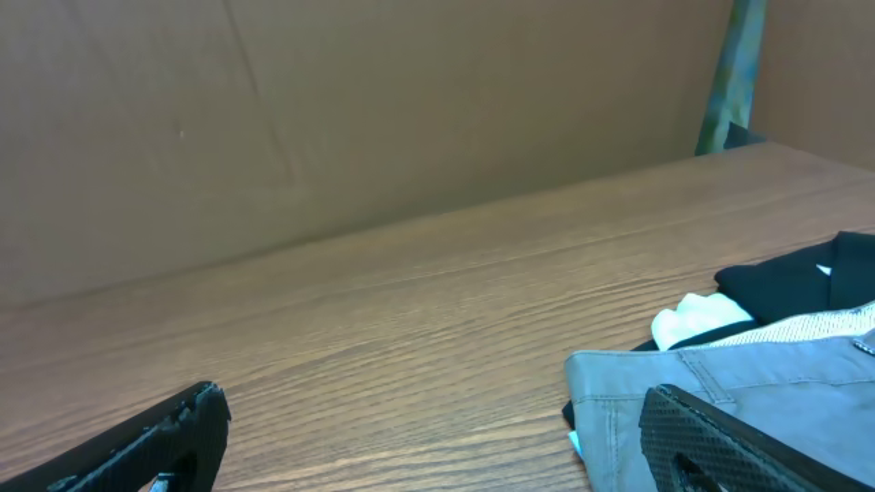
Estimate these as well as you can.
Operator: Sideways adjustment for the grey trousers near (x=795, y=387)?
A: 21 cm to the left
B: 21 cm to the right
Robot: B
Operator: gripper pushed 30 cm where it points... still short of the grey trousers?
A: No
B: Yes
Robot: A
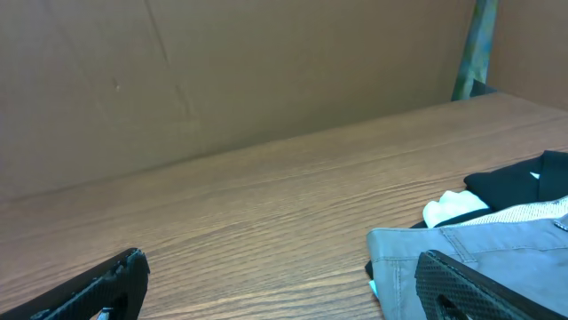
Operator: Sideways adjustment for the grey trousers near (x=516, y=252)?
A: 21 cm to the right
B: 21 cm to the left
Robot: A
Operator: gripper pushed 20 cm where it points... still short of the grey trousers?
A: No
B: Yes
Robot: A
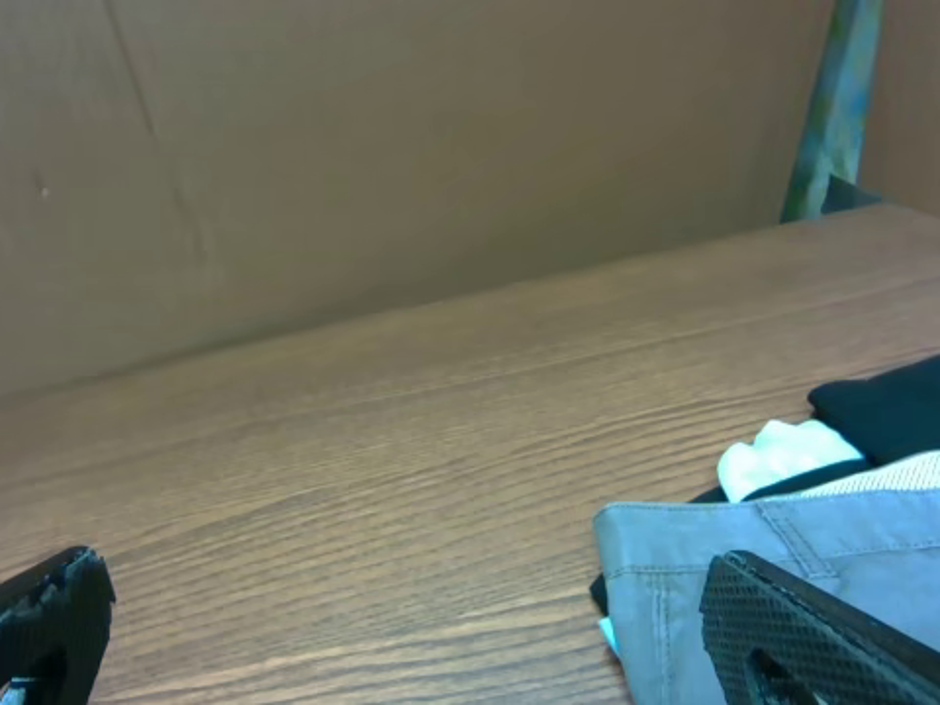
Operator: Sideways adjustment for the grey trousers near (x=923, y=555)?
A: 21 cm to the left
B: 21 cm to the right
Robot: B
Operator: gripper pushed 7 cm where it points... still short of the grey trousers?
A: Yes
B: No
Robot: A
